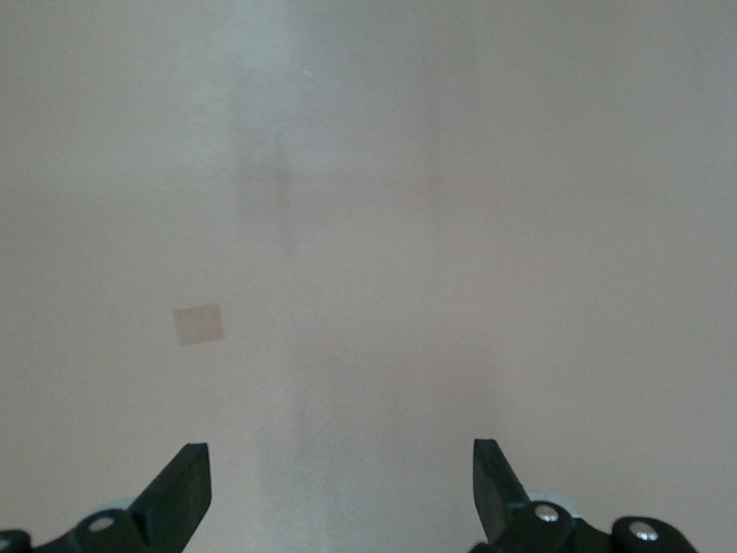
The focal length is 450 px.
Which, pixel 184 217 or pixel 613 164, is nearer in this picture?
pixel 184 217

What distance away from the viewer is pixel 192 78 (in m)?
0.285

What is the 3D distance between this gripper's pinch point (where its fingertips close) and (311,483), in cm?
15.5

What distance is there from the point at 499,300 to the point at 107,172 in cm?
26.9

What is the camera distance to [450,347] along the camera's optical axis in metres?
0.303

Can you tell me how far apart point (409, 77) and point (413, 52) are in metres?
0.017

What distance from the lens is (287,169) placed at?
0.957ft

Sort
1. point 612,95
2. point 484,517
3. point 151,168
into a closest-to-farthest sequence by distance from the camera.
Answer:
point 484,517 → point 151,168 → point 612,95

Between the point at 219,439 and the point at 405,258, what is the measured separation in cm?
17.2

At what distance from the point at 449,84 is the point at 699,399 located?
0.287 meters

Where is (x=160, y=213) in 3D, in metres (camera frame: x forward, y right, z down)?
(0.285, -0.136, -0.044)

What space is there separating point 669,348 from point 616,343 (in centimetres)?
4.1

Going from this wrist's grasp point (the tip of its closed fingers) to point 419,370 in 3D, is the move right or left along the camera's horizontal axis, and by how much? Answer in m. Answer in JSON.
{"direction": "right", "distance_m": 0.043}

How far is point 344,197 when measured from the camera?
295 millimetres

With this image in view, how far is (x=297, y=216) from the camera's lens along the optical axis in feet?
0.961

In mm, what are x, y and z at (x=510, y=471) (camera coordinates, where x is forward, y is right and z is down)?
(126, 40, 54)

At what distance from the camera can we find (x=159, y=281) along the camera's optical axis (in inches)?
11.28

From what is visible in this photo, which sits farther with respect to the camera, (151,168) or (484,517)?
(151,168)

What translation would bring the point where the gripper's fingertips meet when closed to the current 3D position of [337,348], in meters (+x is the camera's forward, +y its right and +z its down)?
(0.133, -0.012, -0.018)

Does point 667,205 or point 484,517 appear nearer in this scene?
point 484,517

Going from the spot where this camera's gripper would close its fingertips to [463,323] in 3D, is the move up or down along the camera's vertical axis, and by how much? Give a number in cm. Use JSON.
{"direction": "up", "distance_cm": 3.4}

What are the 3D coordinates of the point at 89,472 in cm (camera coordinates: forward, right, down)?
(28.5, -18.3, 12.4)

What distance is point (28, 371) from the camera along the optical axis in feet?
0.921

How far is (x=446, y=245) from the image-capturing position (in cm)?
30.2

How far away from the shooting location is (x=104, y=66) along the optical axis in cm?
28.0

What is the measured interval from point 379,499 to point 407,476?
24 millimetres

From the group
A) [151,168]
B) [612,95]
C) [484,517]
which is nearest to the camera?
[484,517]
